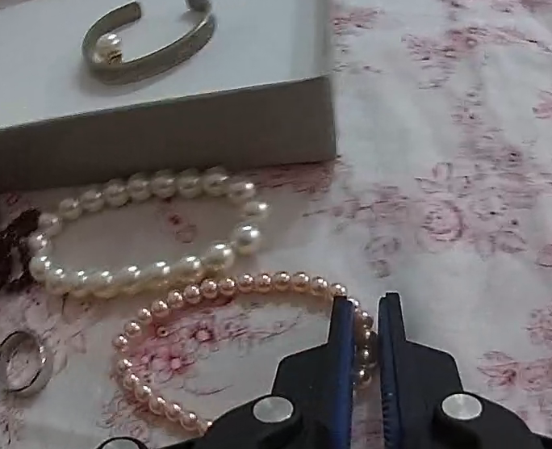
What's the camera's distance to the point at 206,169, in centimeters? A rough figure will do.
17 cm.
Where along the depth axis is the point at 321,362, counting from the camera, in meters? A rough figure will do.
It's about 0.09 m away.
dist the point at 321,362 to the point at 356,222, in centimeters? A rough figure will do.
They're about 6 cm apart.
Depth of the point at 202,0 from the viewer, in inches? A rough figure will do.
The camera is 9 in from the point at 202,0.
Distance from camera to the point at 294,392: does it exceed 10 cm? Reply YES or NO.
NO
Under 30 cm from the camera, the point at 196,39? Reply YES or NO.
YES
